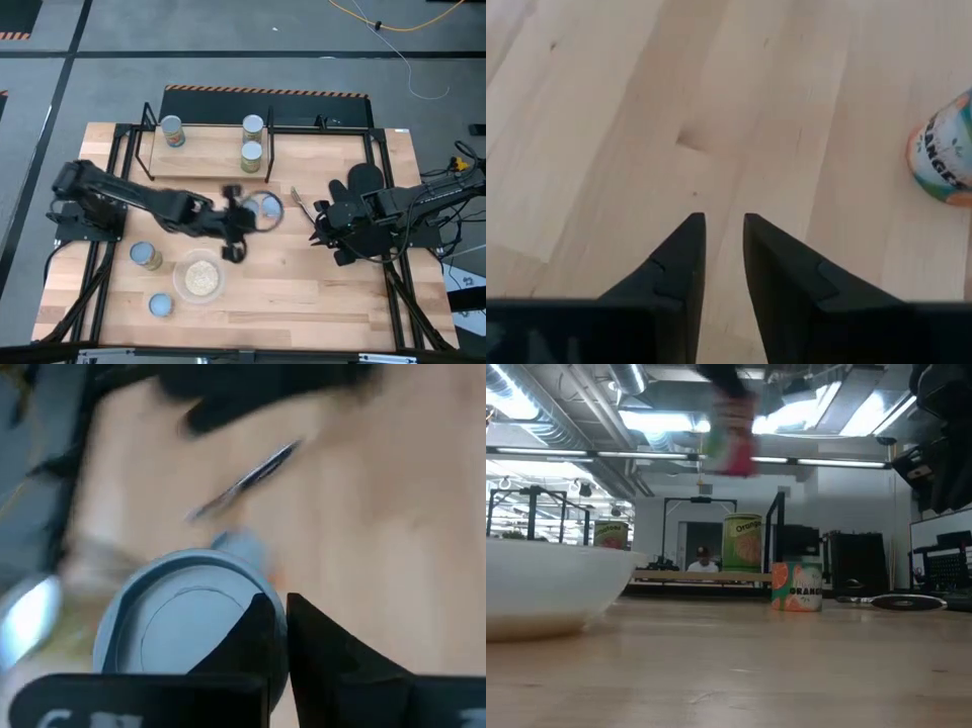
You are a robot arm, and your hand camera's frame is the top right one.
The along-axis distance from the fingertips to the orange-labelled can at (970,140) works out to 7.3 cm.
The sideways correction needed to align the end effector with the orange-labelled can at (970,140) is 12.9 cm to the right.
